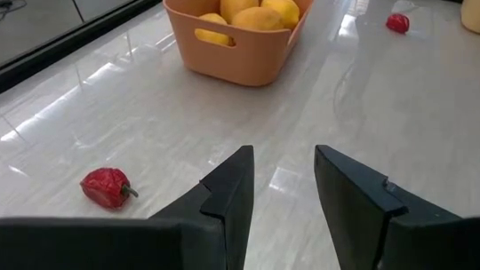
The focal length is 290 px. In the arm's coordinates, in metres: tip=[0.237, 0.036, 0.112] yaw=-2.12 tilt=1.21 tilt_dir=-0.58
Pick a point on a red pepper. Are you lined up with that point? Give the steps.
Red pepper: pixel (107, 187)
Going straight down, the gripper lands: below the picture
Error right in the picture ≈ -0.114 m
Error up in the picture ≈ 0.056 m
Picture right, in the arm's axes = (cos(yaw), sin(yaw)) = (cos(-2.12), sin(-2.12)) = (-0.522, -0.853)
Picture up, in the arm's axes = (-sin(yaw), cos(yaw)) = (0.853, -0.522)
Move = error right × picture right + error up × picture up = -0.114 × (-0.522, -0.853) + 0.056 × (0.853, -0.522) = (0.107, 0.068) m
New position = tip + move = (0.237, 0.036) + (0.107, 0.068) = (0.344, 0.104) m
Distance to move = √(0.107² + 0.068²) = 0.127 m
Lined up (within 0.02 m)? 0.127 ≥ 0.02, so no
